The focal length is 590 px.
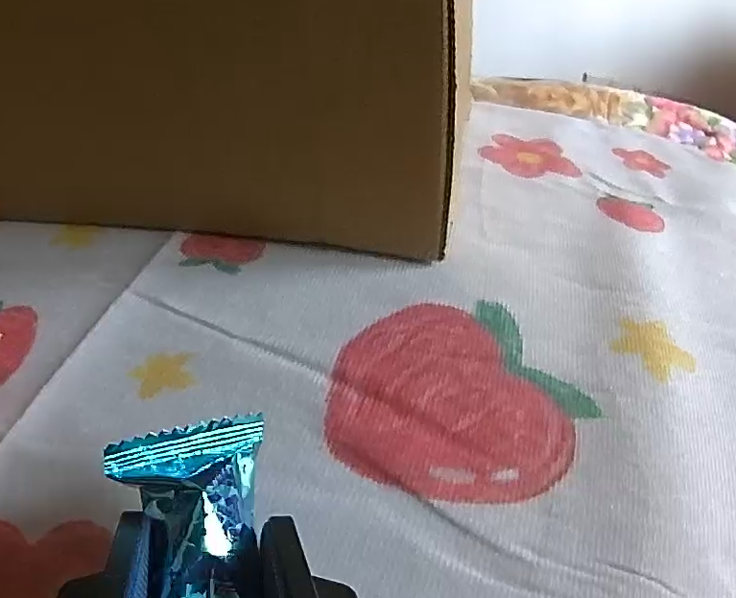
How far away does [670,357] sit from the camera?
0.615ft

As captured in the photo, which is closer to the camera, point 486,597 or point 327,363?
point 486,597

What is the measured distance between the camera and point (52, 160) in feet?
0.730

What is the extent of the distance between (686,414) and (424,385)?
0.088 metres

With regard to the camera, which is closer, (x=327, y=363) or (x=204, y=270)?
(x=327, y=363)

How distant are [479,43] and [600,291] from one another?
180.7 centimetres

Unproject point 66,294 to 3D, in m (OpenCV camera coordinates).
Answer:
(-0.114, -0.004, 0.205)

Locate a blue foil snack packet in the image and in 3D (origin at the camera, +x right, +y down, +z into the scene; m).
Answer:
(206, 567), at (-0.028, 0.050, 0.099)

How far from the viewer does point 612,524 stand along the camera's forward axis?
13.8cm

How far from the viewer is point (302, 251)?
22.7 centimetres

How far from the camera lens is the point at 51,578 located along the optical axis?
116 mm

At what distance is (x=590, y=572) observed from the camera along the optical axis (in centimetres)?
12.7

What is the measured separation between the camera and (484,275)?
0.218 metres

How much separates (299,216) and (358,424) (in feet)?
0.295

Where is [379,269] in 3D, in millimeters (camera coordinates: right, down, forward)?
(4, -11, 218)

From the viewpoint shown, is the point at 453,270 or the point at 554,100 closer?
the point at 453,270

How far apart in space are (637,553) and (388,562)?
0.218ft

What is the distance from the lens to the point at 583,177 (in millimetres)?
287
